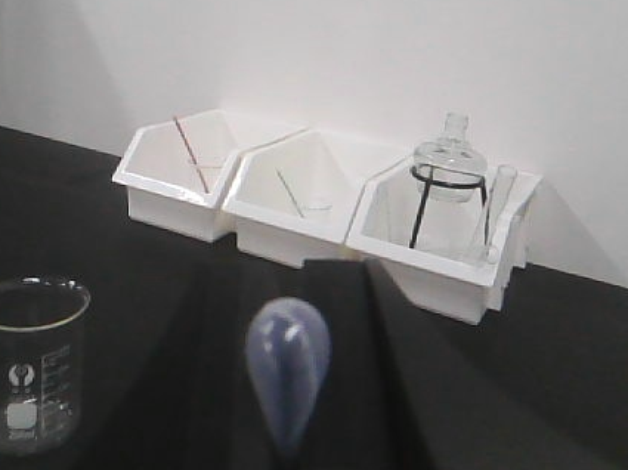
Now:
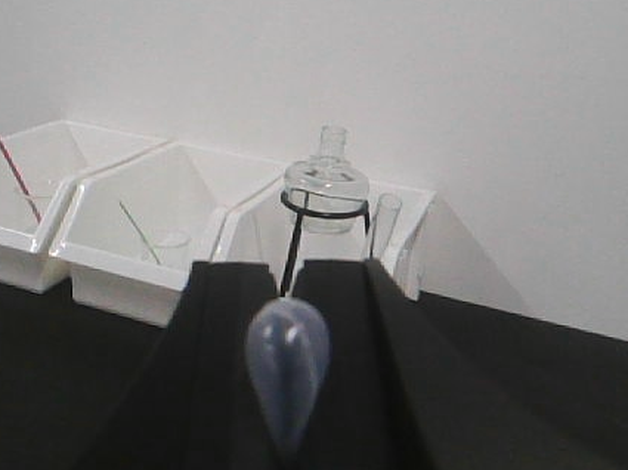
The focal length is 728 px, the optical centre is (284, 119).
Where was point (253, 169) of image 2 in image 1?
[380, 152]
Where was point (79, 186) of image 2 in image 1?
[244, 158]
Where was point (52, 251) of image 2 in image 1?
[225, 207]
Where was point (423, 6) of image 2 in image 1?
[536, 15]
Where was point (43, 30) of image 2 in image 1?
[205, 33]
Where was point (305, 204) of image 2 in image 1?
[430, 176]
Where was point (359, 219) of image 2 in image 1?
[477, 191]
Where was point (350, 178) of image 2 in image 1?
[470, 156]
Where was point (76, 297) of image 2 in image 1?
[240, 247]
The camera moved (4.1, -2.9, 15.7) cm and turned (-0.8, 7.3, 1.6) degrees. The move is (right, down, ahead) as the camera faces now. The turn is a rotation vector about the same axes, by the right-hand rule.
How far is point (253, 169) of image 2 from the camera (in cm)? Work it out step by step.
Match in image 1: (380, 152)
Lens distortion: small
Corrected for the turn = (380, 152) rotated by (0.8, -7.3, -1.6) degrees = (287, 140)
Parallax in x = 287 − 253 = 34 px
Pixels from centre = 287 − 284 = 3 px
Depth = (focal length × move right − pixels from centre × move ahead) / parallax = (728 × 4.1 − 3 × 15.7) / 34 = (2984.8 − 47.1) / 34 = 2937.7 / 34 = 86.4 cm
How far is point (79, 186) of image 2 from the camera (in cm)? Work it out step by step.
Match in image 1: (244, 158)
Lens distortion: small
Corrected for the turn = (244, 158) rotated by (0.8, -7.3, -1.6) degrees = (151, 151)
Parallax in x = 151 − 79 = 72 px
Pixels from centre = 151 − 284 = -133 px
Depth = (focal length × move right − pixels from centre × move ahead) / parallax = (728 × 4.1 − (-133) × 15.7) / 72 = (2984.8 − (-2088.1)) / 72 = 5072.9 / 72 = 70.5 cm
